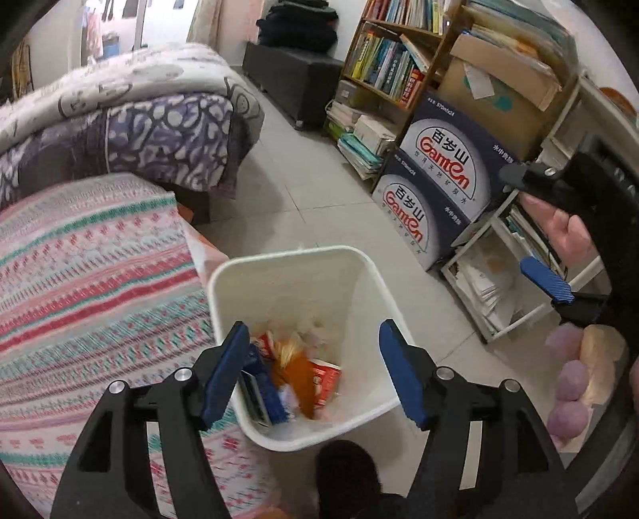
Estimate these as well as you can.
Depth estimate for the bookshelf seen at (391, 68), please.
70.0 centimeters
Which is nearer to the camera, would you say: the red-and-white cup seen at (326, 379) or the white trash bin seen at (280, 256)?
the white trash bin
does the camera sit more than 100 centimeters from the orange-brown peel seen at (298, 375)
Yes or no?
no
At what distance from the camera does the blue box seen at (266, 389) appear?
37.6 centimeters
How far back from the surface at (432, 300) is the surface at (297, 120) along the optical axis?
39.1 centimeters
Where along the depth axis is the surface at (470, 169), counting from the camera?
53.8 centimeters
